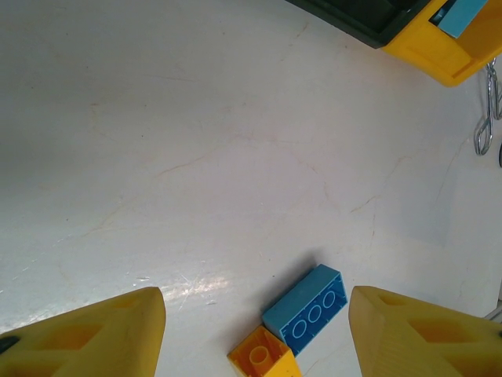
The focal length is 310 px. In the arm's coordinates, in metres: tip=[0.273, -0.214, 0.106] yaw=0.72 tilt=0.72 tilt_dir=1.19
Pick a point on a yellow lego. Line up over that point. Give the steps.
Yellow lego: pixel (263, 361)
Where the gripper would land: (153, 235)
Offset right in the picture ≈ 0.058 m
Offset up in the picture ≈ -0.089 m
Picture right, in the arm's axes = (cos(yaw), sin(yaw)) = (cos(0.72), sin(0.72)) = (0.752, 0.659)
Picture up, in the arm's axes = (-sin(yaw), cos(yaw)) = (-0.659, 0.752)
Move = offset right · picture right + offset up · picture up = 0.058 · (0.752, 0.659) + (-0.089) · (-0.659, 0.752) = (0.102, -0.029) m
Goal = tip + move = (0.273, -0.214) + (0.102, -0.029) = (0.375, -0.243) m
Length of the move = √(0.102² + (-0.029)²) = 0.106 m
Lined up already (within 0.02 m)? 0.106 ≥ 0.02, so no
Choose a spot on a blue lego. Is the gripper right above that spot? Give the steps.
Blue lego: pixel (307, 309)
Where the gripper would land: (153, 235)
Offset right in the picture ≈ 0.098 m
Offset up in the picture ≈ -0.067 m
Picture right, in the arm's axes = (cos(yaw), sin(yaw)) = (cos(0.72), sin(0.72)) = (0.752, 0.659)
Picture up, in the arm's axes = (-sin(yaw), cos(yaw)) = (-0.659, 0.752)
Move = offset right · picture right + offset up · picture up = 0.098 · (0.752, 0.659) + (-0.067) · (-0.659, 0.752) = (0.118, 0.014) m
Goal = tip + move = (0.273, -0.214) + (0.118, 0.014) = (0.391, -0.200) m
Length of the move = √(0.118² + 0.014²) = 0.119 m
Lined up (within 0.02 m)? 0.119 ≥ 0.02, so no
